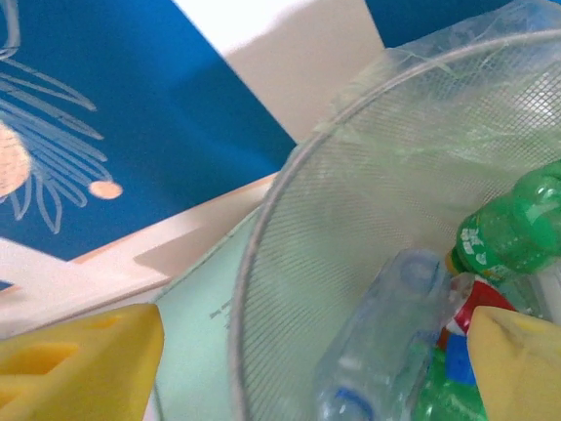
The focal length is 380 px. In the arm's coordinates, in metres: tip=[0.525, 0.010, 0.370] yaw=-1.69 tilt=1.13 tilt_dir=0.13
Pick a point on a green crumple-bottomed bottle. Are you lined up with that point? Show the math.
Green crumple-bottomed bottle: pixel (537, 231)
Spot straight below the gripper: (462, 403)
Gap right in the picture ≈ 0.073 m
Gap up in the picture ≈ 0.090 m
Picture right, in the arm's axes = (cos(yaw), sin(yaw)) = (cos(-1.69), sin(-1.69)) = (-0.119, -0.993)
Picture up, in the arm's axes = (-sin(yaw), cos(yaw)) = (0.993, -0.119)
Move = gap right × picture right + gap up × picture up = 0.073 × (-0.119, -0.993) + 0.090 × (0.993, -0.119) = (0.081, -0.083) m
Target = tip + move = (0.525, 0.010) + (0.081, -0.083) = (0.606, -0.073) m
Distance to move = √(0.081² + (-0.083)²) = 0.116 m
Lined up (within 0.02 m)? 0.116 ≥ 0.02, so no
